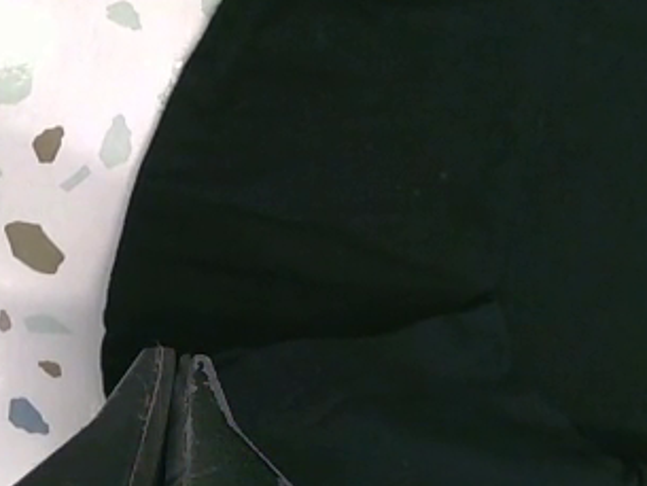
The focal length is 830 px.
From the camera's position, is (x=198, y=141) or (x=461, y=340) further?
(x=461, y=340)

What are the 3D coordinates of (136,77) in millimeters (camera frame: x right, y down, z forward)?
(-60, -53, 260)

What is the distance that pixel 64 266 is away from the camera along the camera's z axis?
0.849 feet

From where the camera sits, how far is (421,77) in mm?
286

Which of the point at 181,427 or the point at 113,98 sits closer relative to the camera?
the point at 181,427

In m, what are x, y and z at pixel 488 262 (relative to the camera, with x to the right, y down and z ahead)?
(0.057, 0.007, 0.301)

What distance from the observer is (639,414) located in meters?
0.33

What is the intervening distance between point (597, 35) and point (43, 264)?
0.682ft

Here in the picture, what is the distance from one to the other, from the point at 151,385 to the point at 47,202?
15.3 centimetres

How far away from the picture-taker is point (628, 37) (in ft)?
1.01

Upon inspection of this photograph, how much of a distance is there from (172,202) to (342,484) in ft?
0.37

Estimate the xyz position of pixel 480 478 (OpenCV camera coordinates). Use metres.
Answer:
(0.055, 0.084, 0.305)

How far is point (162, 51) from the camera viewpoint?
261 mm

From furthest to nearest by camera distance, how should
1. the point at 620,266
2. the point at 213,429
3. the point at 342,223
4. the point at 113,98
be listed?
the point at 620,266, the point at 342,223, the point at 113,98, the point at 213,429

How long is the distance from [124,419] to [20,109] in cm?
17.2

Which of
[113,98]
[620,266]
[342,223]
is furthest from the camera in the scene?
[620,266]

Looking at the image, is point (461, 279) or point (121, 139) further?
point (461, 279)

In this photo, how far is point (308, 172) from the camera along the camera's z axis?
27.9 centimetres

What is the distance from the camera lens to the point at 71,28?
0.25 metres

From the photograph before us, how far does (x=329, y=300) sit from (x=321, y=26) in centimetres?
9.2

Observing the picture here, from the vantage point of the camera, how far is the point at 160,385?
0.393 feet

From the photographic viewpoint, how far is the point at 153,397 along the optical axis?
0.11 m

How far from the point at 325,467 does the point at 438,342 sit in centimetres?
5.8
